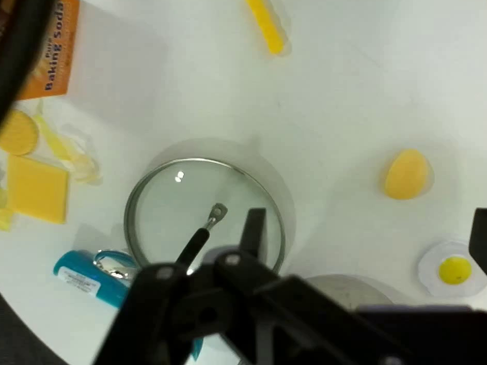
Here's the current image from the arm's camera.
The real width of the yellow square at pixel (38, 190) is roughly 6.6 centimetres.
Between the toy fried egg at pixel (453, 272) and the yellow stick at pixel (264, 24), the one that lies farther from the camera is the toy fried egg.
